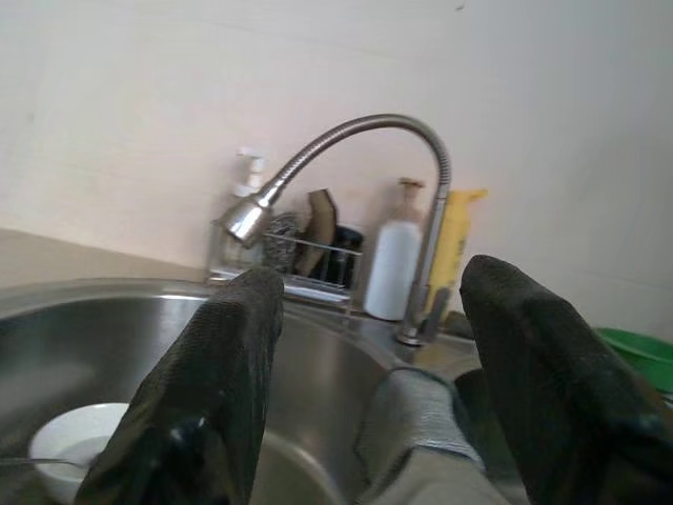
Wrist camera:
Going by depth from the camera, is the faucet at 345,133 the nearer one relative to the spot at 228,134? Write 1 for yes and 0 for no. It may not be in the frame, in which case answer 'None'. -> 1
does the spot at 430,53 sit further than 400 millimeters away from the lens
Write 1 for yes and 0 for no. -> 1
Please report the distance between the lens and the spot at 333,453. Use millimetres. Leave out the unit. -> 460
